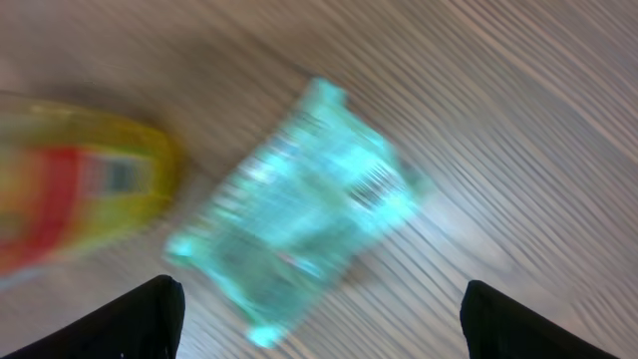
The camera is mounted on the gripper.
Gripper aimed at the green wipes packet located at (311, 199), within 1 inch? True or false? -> True.
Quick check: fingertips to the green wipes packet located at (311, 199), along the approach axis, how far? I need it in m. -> Roughly 0.080 metres.
